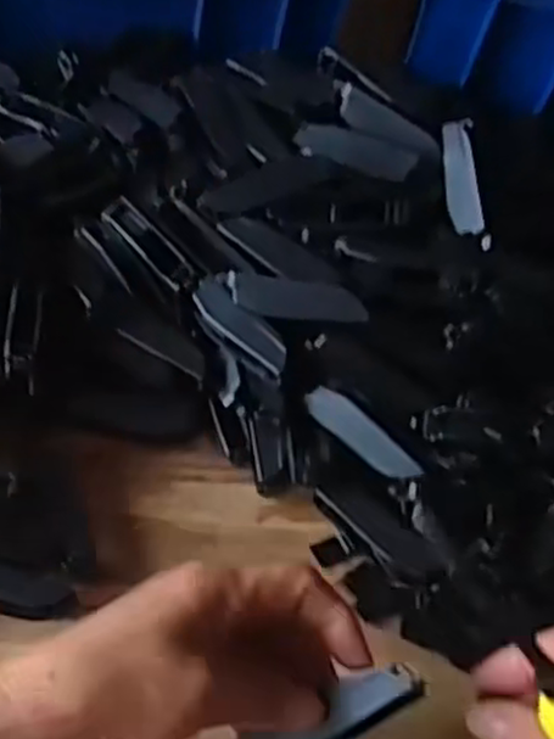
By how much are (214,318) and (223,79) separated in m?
0.160

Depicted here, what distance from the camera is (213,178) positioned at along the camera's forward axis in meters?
0.459

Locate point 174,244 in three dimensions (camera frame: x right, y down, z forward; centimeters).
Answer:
(-5.6, -6.4, 44.0)

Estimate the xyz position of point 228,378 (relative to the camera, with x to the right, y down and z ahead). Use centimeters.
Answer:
(-2.6, 0.6, 42.0)

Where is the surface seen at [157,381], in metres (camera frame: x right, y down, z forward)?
(-0.061, 0.007, 0.413)

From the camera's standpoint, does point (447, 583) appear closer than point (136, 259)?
Yes

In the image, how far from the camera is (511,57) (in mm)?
555

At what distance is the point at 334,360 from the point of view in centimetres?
41.9

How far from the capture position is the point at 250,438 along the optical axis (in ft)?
1.350

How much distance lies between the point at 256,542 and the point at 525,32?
1.122 ft

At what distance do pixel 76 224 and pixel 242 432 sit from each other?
0.473 ft

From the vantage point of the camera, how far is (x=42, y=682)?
0.781 feet

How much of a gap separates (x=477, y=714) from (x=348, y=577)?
0.310 feet

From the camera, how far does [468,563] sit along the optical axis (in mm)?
392

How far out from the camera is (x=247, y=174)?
0.461 metres

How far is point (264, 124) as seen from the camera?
0.480 meters

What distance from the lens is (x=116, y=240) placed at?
0.440 meters

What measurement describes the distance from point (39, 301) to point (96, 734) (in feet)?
0.736
